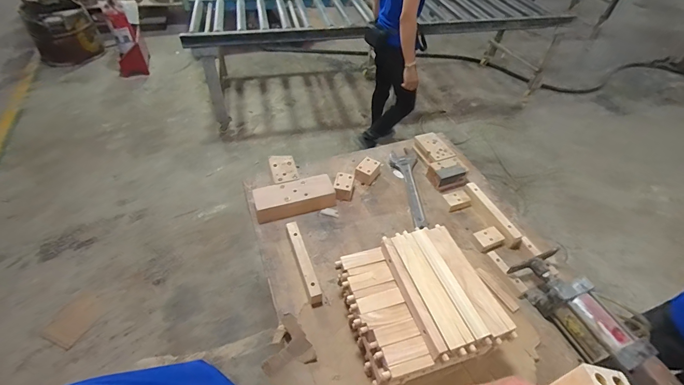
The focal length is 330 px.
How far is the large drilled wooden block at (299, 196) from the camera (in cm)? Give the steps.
Opposite edges: (254, 207), (334, 189)
Physical size: about 24.1 cm
Apparent size = sqrt((334 - 254)^2 + (207 - 189)^2) = 82 px
Distance = focal length * physical size / apparent size = 330 * 24.1 / 82 = 97.0 cm
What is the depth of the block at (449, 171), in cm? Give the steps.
Opposite edges: (427, 178), (467, 168)
Physical size: about 13.4 cm
Apparent size = sqrt((467 - 427)^2 + (178 - 168)^2) = 41 px
Distance = focal length * physical size / apparent size = 330 * 13.4 / 41 = 107.9 cm
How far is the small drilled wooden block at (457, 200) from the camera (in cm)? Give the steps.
Opposite edges: (447, 203), (469, 196)
Physical size: about 7.2 cm
Apparent size = sqrt((469 - 447)^2 + (203 - 196)^2) = 23 px
Distance = focal length * physical size / apparent size = 330 * 7.2 / 23 = 103.3 cm
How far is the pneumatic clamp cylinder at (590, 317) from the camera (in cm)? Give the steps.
Opposite edges: (527, 259), (634, 369)
Physical size: about 35.5 cm
Apparent size = sqrt((634 - 527)^2 + (369 - 259)^2) = 153 px
Distance = focal length * physical size / apparent size = 330 * 35.5 / 153 = 76.6 cm
